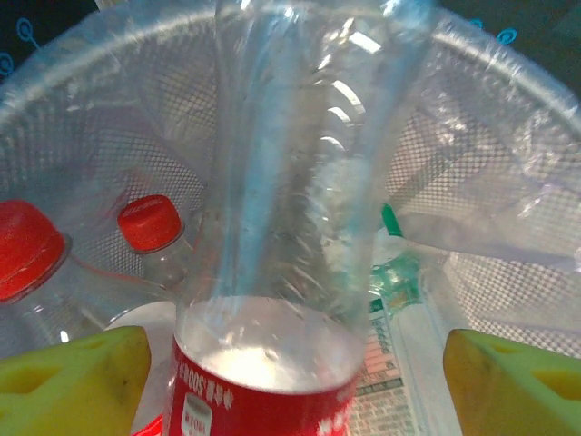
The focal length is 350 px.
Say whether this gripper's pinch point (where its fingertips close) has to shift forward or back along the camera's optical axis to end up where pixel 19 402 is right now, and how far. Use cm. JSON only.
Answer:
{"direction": "back", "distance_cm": 3.5}

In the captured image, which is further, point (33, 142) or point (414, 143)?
point (414, 143)

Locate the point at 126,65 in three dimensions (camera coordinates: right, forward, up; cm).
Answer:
(-7.9, 16.9, 7.3)

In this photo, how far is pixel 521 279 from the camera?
0.595ft

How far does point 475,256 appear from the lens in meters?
0.210

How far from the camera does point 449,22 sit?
16.4cm

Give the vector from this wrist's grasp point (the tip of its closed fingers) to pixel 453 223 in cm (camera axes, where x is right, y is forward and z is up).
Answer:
(10.1, 12.8, 3.0)

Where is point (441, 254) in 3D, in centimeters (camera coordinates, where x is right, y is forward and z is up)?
(10.0, 23.4, -2.5)

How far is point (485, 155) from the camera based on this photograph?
185mm

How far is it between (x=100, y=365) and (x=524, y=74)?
191 mm

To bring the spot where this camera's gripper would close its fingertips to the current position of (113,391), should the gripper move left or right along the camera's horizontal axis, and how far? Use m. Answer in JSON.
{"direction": "left", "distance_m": 0.040}

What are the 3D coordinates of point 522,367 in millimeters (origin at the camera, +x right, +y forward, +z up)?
(46, 69, -29)

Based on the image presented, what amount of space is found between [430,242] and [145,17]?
21.0 cm

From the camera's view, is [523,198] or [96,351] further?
[523,198]

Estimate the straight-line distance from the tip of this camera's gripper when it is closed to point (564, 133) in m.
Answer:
0.144

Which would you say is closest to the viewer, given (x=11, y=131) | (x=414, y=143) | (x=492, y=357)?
(x=492, y=357)

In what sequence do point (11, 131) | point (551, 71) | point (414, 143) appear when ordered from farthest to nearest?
point (551, 71)
point (414, 143)
point (11, 131)

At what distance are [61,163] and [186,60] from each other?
0.083 metres

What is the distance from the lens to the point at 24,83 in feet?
0.433

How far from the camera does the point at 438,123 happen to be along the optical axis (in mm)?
210

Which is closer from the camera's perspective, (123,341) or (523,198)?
(123,341)

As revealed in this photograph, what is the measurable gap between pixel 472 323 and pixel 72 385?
0.210m

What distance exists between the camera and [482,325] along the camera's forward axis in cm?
20.2

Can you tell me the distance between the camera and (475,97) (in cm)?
18.1

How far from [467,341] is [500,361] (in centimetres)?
1.1

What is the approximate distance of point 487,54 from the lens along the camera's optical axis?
16.4cm
